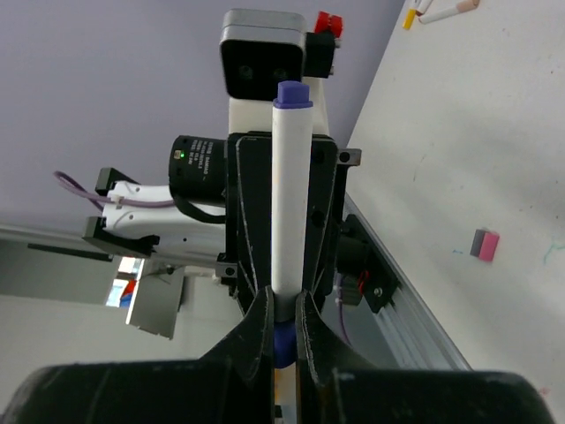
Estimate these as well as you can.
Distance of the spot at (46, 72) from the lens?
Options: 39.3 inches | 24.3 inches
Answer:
24.3 inches
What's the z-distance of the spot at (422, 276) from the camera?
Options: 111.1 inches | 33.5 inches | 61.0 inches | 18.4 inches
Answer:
18.4 inches
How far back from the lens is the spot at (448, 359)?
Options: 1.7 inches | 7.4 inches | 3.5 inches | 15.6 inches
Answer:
15.6 inches
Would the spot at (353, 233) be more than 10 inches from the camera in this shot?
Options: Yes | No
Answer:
Yes
